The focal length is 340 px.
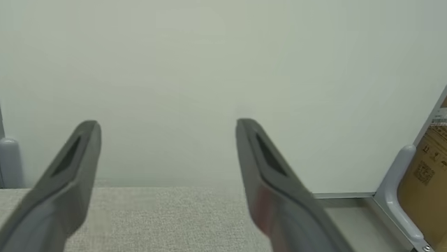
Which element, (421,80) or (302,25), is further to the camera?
(421,80)

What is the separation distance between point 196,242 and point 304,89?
34.1cm

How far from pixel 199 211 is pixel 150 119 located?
0.804ft

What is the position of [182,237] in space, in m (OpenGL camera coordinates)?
(-0.043, -0.117, -0.370)

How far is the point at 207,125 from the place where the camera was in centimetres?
62.5

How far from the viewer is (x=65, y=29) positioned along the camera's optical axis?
48.6 cm

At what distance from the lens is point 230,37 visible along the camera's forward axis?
0.538 metres

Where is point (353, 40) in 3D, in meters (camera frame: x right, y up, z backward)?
(0.197, 0.132, -0.567)

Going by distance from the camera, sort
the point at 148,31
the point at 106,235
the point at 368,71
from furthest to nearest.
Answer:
1. the point at 368,71
2. the point at 148,31
3. the point at 106,235

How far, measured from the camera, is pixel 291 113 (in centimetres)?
63.6

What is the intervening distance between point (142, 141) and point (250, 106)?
0.670 feet

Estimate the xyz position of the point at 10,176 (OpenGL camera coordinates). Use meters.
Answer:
(-0.402, -0.098, -0.599)

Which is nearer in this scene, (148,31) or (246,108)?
(148,31)

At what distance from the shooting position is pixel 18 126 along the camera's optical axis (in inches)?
21.94

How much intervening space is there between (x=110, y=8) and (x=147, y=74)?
0.121 m

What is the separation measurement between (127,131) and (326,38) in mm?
362

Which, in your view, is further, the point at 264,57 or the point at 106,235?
the point at 264,57

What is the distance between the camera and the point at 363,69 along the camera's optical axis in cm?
60.4

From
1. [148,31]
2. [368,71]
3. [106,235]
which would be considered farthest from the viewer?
[368,71]

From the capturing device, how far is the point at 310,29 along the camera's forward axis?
21.53 inches

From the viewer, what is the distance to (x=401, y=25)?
56.5 cm

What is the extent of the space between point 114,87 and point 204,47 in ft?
0.534

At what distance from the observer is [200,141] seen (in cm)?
64.3
